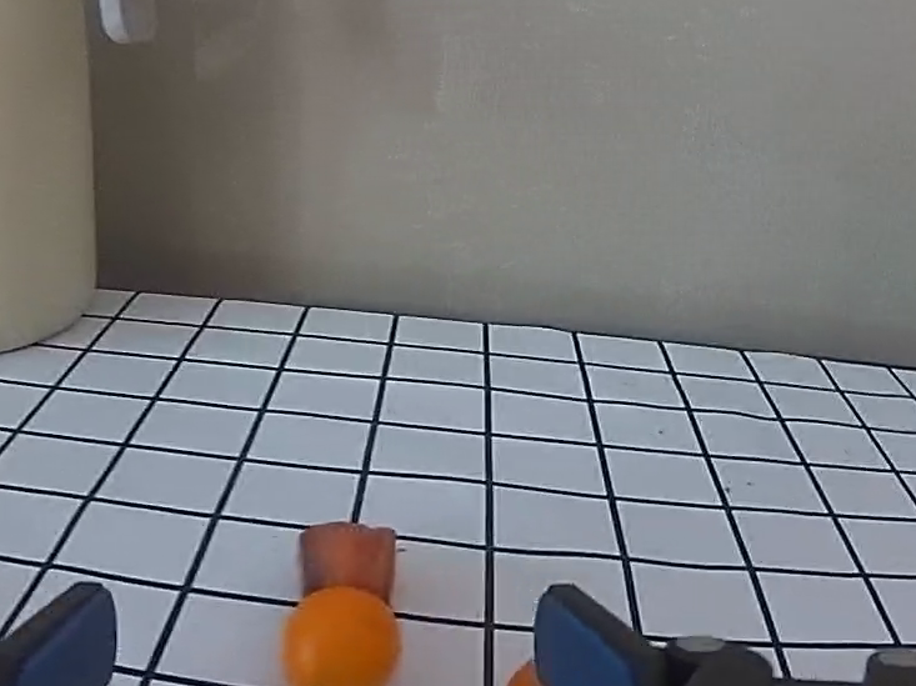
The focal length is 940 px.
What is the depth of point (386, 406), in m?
0.406
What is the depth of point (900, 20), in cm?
41.7
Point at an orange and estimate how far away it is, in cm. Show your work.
Pixel: (341, 639)
Endpoints: (283, 649), (399, 649)
Apparent span = 399 - 283 = 116 px
Physical span ≈ 3.1 cm
Depth = focal length · physical span / apparent span = 940 · 3.1 / 116 = 25.1 cm
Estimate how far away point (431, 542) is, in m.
0.317
